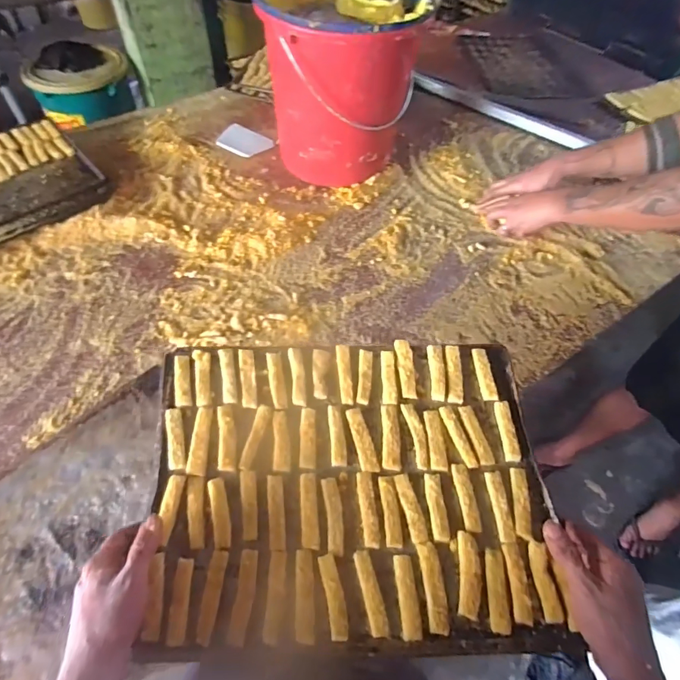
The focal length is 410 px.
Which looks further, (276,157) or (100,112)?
(100,112)

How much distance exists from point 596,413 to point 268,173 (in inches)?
46.92

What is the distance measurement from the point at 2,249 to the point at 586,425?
1.606 metres

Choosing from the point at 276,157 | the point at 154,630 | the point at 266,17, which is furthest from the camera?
the point at 276,157

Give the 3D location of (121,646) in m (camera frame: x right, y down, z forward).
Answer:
(-0.183, 0.256, 0.330)

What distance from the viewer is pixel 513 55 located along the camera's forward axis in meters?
1.454

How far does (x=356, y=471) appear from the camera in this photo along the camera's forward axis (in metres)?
0.471

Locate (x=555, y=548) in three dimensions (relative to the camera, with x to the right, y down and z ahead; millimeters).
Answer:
(206, 201, 404)

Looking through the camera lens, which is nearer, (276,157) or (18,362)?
(18,362)

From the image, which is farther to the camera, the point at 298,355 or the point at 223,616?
the point at 298,355

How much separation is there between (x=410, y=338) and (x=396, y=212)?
34.8cm

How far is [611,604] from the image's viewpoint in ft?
1.179

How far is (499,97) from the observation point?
1230 mm

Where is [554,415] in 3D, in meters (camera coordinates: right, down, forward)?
(0.798, 0.283, 1.565)

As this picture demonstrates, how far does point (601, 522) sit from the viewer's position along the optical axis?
1370 mm

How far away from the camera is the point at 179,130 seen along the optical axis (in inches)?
42.23

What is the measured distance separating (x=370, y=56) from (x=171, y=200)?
20.12 inches

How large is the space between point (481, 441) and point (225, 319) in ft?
1.552

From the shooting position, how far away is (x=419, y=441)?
0.487 meters

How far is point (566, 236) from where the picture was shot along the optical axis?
925 mm

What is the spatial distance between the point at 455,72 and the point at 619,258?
0.824m

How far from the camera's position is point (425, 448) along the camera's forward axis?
48.4 cm

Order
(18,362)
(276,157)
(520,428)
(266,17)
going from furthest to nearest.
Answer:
(276,157), (266,17), (18,362), (520,428)
